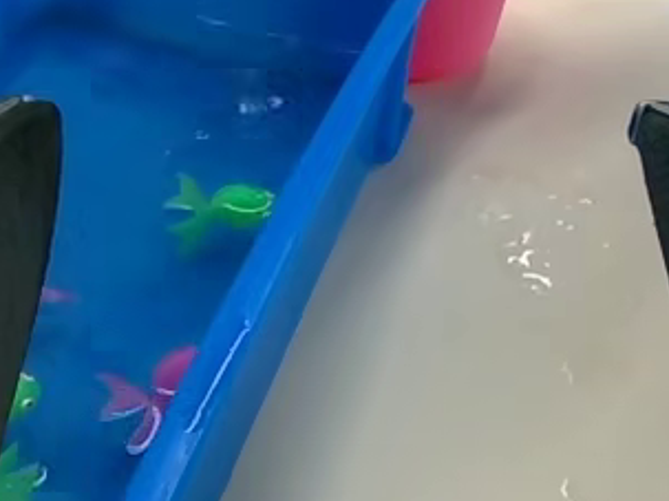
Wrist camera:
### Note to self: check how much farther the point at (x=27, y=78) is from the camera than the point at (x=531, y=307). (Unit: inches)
2.1

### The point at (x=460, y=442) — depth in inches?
10.0

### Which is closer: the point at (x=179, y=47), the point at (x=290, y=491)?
point at (x=290, y=491)

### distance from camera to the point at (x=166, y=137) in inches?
12.9

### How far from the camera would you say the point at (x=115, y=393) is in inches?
9.5

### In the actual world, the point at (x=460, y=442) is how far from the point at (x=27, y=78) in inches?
8.9

